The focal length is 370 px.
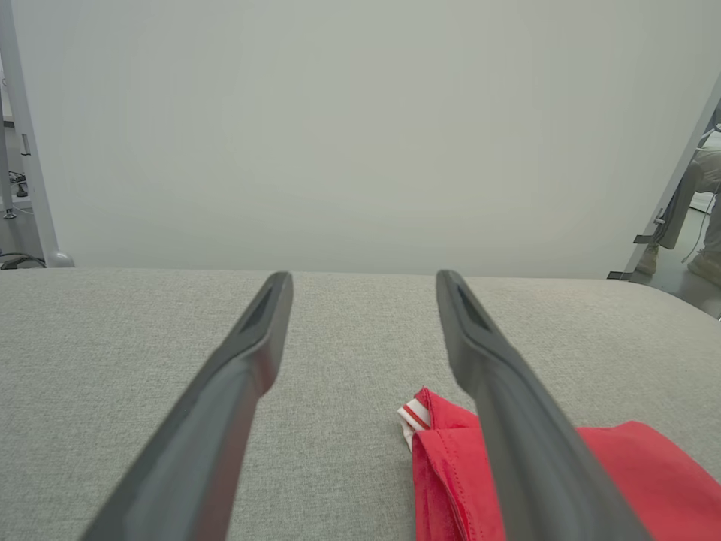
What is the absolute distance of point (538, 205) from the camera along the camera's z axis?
2.411 ft

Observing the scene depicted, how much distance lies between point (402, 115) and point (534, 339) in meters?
0.414

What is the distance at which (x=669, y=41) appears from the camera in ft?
1.990

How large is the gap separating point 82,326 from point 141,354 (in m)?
0.075

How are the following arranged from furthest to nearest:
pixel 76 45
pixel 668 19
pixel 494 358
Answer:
pixel 668 19, pixel 76 45, pixel 494 358

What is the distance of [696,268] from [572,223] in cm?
169.6

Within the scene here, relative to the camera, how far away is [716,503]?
0.231 meters

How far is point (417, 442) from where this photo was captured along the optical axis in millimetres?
237

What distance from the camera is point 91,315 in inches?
13.30

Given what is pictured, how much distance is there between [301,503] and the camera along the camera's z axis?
221 millimetres

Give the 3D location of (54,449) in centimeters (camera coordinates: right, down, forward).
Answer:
(-19.4, 11.4, 22.2)

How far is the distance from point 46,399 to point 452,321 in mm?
306

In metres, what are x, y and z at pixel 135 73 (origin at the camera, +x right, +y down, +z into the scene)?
(-0.343, -0.302, 0.530)

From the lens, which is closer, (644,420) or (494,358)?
(494,358)

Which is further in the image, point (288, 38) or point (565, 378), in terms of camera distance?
point (288, 38)

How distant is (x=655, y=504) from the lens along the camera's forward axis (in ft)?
0.750

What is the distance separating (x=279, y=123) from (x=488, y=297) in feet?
1.393

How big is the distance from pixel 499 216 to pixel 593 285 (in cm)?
21.4

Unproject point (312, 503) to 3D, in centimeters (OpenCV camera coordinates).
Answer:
(-2.9, 14.0, 22.2)

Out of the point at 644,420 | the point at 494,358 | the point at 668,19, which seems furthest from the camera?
the point at 668,19

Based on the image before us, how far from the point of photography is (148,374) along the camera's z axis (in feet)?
0.937

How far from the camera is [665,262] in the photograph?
1.960 meters
